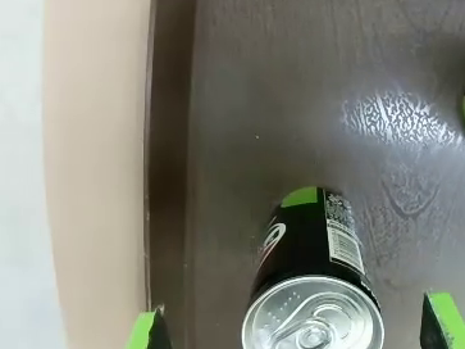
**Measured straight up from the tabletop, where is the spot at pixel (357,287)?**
12.0 centimetres

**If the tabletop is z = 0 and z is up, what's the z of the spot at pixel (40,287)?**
0.0 centimetres

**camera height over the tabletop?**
26.2 centimetres

